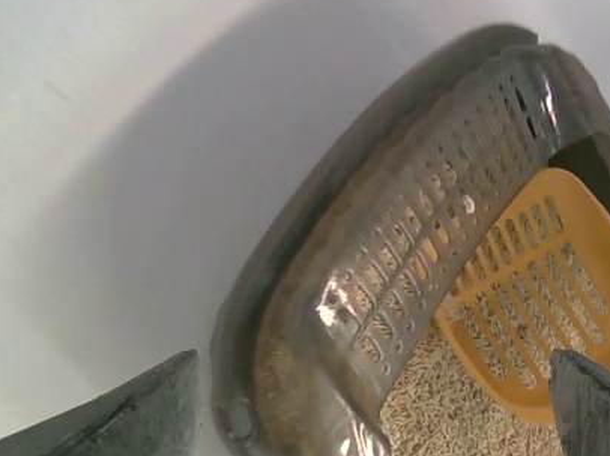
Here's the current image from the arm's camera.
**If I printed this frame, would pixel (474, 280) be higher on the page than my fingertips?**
Yes.

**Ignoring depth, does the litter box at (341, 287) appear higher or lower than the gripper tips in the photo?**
In the photo, the litter box at (341, 287) appears higher than the gripper tips.

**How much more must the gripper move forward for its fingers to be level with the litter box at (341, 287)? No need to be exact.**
Around 5 cm forward.

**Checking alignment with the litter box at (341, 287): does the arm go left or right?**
Confirmed: left.

